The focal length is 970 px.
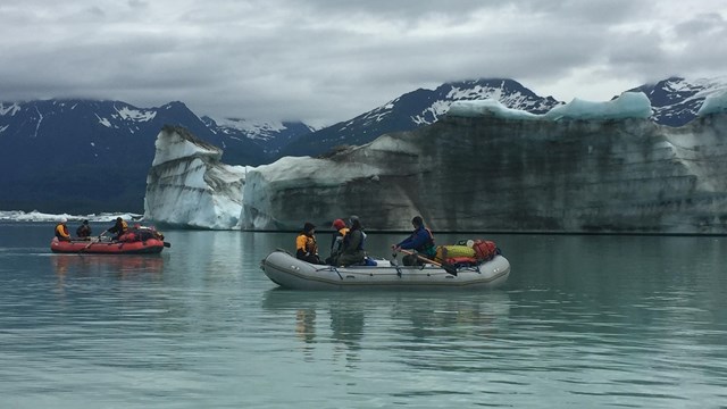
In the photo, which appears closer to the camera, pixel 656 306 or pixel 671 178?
pixel 656 306

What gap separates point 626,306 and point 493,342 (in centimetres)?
707

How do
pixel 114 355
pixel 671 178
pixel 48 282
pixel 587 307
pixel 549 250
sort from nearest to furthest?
pixel 114 355
pixel 587 307
pixel 48 282
pixel 549 250
pixel 671 178

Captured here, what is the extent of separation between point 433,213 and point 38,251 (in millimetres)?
34083

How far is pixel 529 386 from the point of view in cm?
1124

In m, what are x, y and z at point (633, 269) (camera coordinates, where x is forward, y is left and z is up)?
(33.31, -9.27, -2.25)

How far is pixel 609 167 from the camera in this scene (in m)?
70.9

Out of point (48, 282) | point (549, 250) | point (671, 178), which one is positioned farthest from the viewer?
point (671, 178)

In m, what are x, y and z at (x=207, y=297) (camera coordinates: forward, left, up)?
(22.61, 3.64, -2.16)

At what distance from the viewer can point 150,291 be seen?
2408 cm

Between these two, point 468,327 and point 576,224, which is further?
point 576,224

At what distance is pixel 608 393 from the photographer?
35.8ft

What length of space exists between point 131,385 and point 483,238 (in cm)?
5576

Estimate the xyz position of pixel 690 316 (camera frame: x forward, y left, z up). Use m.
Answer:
(18.92, -6.38, -2.18)

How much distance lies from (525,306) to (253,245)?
1340 inches

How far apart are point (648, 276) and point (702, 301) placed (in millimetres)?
8189

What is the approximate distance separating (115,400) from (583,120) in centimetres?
6457

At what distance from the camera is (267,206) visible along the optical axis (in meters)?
76.4

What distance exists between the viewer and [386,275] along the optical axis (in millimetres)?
22047

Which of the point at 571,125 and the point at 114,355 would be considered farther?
the point at 571,125

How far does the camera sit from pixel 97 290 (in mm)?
24375

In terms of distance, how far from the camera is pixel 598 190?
71188mm

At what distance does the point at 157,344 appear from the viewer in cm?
1442
